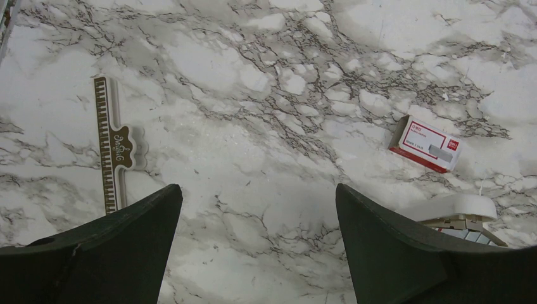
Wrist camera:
- Length of the red-and-white box near (425, 145) (longest side)?
- About 7.2 cm
- Any idea how wide the red-and-white box near (425, 145) is?
- About 4.0 cm
